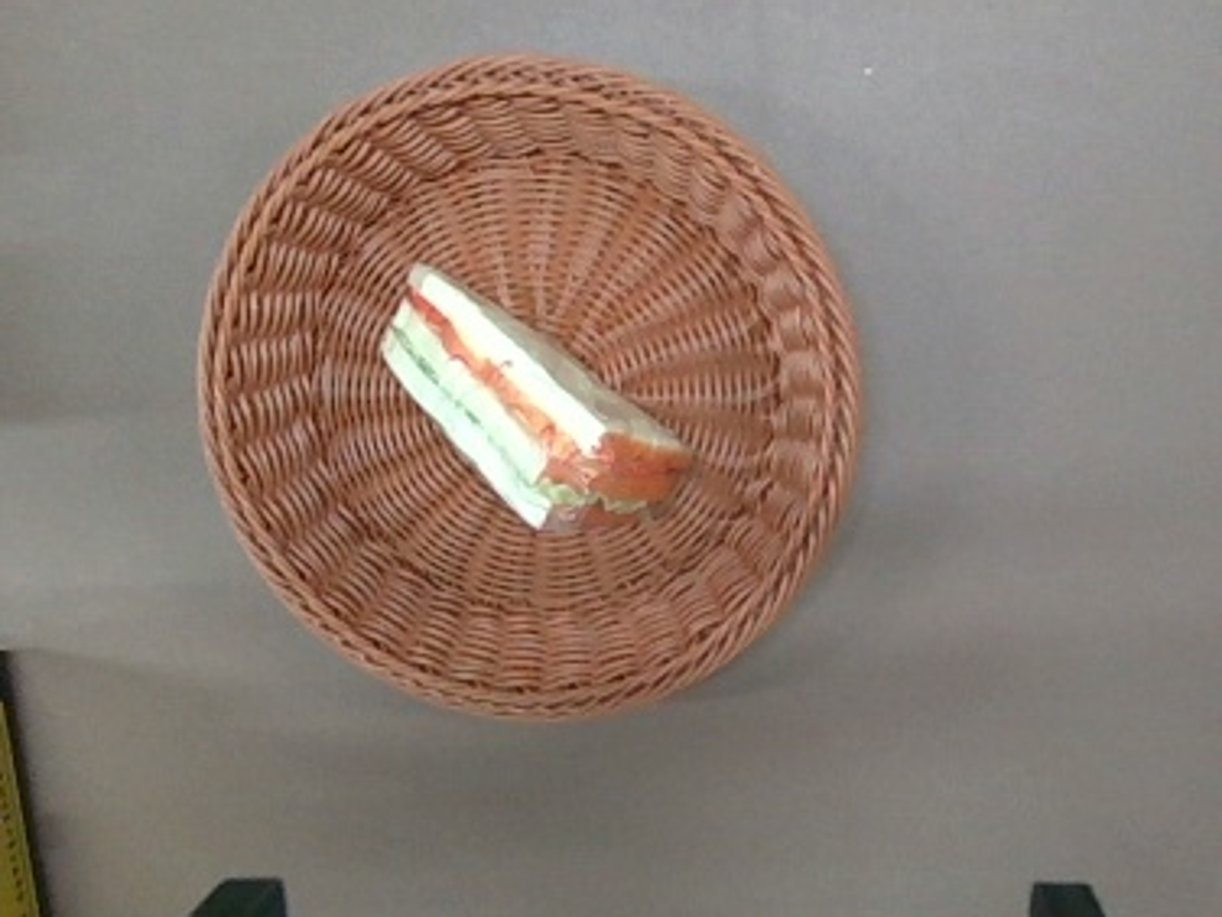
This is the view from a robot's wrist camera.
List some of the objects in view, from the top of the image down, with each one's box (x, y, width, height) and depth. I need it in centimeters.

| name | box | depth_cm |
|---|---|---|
| brown wicker basket | [202, 55, 659, 664] | 57.9 |
| sandwich | [384, 263, 308, 267] | 48.7 |

